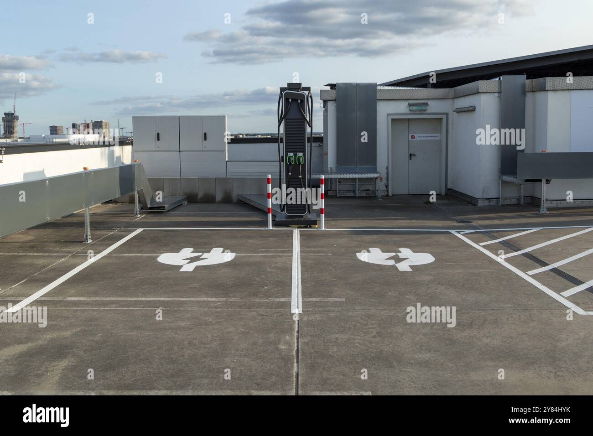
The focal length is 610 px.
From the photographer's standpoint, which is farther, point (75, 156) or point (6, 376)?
point (75, 156)

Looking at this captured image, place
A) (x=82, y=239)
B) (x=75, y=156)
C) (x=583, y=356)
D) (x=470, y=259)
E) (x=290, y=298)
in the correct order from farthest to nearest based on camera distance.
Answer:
1. (x=75, y=156)
2. (x=82, y=239)
3. (x=470, y=259)
4. (x=290, y=298)
5. (x=583, y=356)

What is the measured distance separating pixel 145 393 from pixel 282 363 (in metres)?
1.34

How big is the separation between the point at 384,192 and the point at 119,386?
16.5 meters

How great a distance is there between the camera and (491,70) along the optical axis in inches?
1326

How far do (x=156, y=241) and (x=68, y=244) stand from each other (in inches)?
67.9

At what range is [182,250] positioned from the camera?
11.6 m

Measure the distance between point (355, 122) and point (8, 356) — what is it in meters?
15.7

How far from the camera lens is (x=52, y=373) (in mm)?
5645

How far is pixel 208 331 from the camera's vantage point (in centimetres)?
687

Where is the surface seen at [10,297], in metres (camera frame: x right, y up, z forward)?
(-3.89, -1.08, 8.29)

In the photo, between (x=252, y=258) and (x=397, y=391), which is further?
(x=252, y=258)

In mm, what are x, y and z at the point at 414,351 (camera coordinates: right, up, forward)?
(1194, -1356, 6180)

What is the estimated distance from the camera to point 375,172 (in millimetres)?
20203

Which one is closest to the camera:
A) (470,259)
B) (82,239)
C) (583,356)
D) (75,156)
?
(583,356)

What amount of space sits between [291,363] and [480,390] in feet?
5.71

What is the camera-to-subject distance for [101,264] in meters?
10.4

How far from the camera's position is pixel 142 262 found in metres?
10.6

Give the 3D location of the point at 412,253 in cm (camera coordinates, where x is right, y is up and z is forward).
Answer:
(211, -65, 1114)

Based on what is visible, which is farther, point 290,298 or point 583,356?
point 290,298

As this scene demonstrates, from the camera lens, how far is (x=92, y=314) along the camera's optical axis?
297 inches

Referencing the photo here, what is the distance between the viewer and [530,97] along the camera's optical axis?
17797 millimetres

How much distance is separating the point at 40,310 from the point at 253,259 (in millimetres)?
3977
